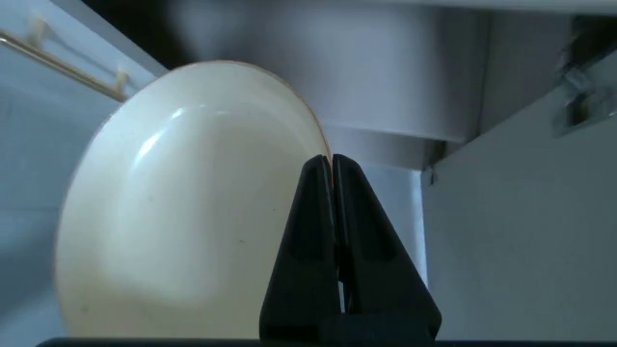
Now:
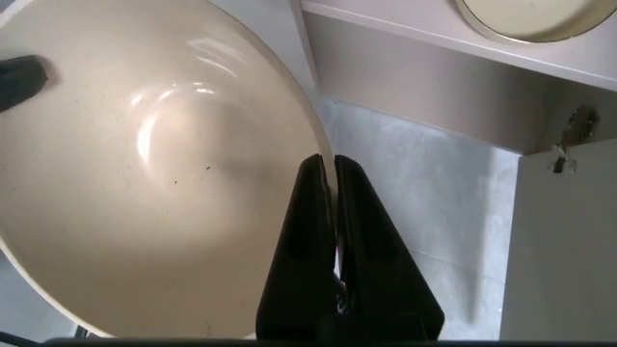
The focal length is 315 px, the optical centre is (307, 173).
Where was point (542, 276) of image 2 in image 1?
[438, 265]
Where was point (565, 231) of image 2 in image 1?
[441, 229]
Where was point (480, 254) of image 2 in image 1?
[416, 257]
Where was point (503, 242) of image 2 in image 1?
hidden
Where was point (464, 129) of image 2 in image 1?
[378, 160]
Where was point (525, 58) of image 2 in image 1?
[357, 124]
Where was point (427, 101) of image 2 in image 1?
[347, 143]
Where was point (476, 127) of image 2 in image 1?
[387, 158]
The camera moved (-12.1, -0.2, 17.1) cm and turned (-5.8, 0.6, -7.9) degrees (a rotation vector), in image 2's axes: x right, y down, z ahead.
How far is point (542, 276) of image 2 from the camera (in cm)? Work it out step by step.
In image 1: (438, 265)
Lens distortion: small
With the camera's turn undone = (438, 265) rotated by (5.8, -0.6, 7.9) degrees = (419, 247)
Disparity in x = 419 - 542 = -123 px
Pixels from centre = 419 - 307 = 112 px
Depth = (focal length * move right - pixels from centre * move ahead) / disparity = (315 * (-12.1) - 112 * 17.1) / (-123) = (-3811.5 - 1915.2) / (-123) = -5726.7 / (-123) = 46.6 cm
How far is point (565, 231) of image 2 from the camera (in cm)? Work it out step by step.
In image 1: (441, 229)
Lens distortion: small
With the camera's turn undone = (441, 229) rotated by (5.8, -0.6, 7.9) degrees = (428, 214)
Disparity in x = 428 - 565 = -137 px
Pixels from centre = 428 - 307 = 121 px
Depth = (focal length * move right - pixels from centre * move ahead) / disparity = (315 * (-12.1) - 121 * 17.1) / (-137) = (-3811.5 - 2069.1) / (-137) = -5880.6 / (-137) = 42.9 cm
